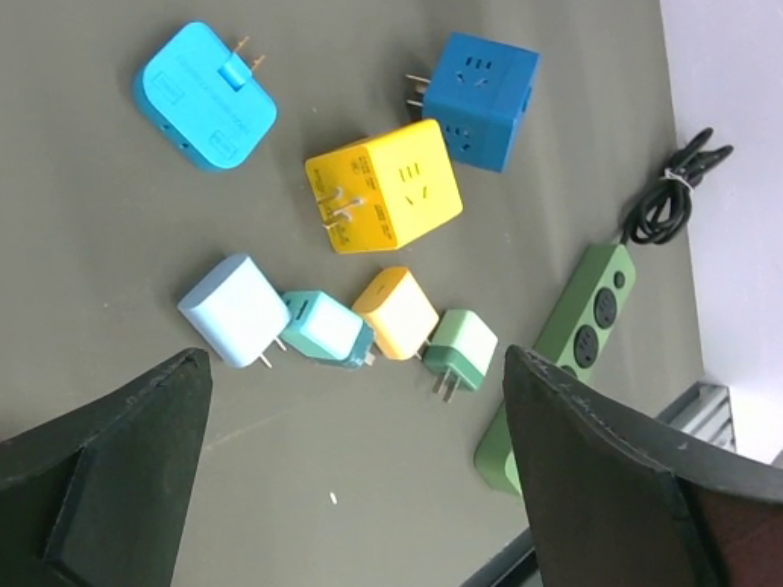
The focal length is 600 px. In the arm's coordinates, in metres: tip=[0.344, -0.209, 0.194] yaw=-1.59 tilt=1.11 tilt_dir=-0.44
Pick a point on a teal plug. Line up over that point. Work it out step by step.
Teal plug: at (459, 355)
Spot straight below the gripper: (126, 347)
Offset right in the image ≈ 0.214 m
Offset up in the image ≈ -0.008 m
Image right, in the arm's axes = (cos(yaw), sin(yaw)) = (cos(-1.59), sin(-1.59)) = (-0.019, -1.000)
Image up, in the arm's axes = (-sin(yaw), cos(yaw)) = (1.000, -0.019)
Move = offset right × image right + offset up × image up = 0.214 × (-0.019, -1.000) + (-0.008) × (1.000, -0.019) = (-0.012, -0.214) m
New position = tip + move = (0.344, -0.209) + (-0.012, -0.214) = (0.332, -0.423) m
Length of the move = √((-0.012)² + (-0.214)²) = 0.214 m
Already lined up (within 0.02 m)? 0.214 ≥ 0.02, so no
